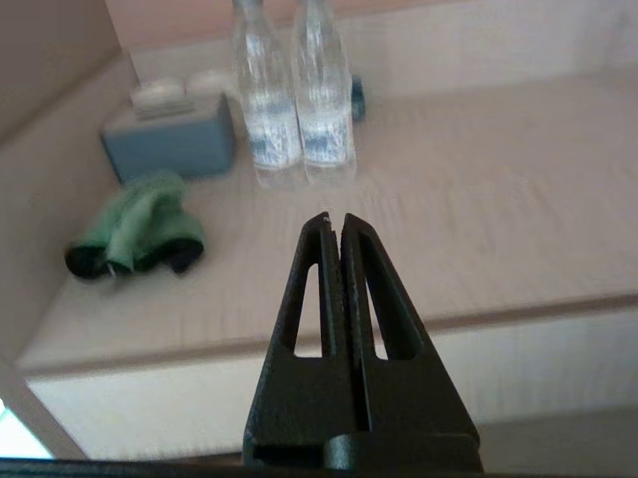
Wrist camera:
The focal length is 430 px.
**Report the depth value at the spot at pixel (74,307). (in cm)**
42.3 cm

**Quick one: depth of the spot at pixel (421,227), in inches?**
18.2 in

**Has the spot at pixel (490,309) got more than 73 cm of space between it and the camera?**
no

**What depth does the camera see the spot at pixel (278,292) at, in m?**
0.404 m

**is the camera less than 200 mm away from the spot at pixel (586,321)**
no

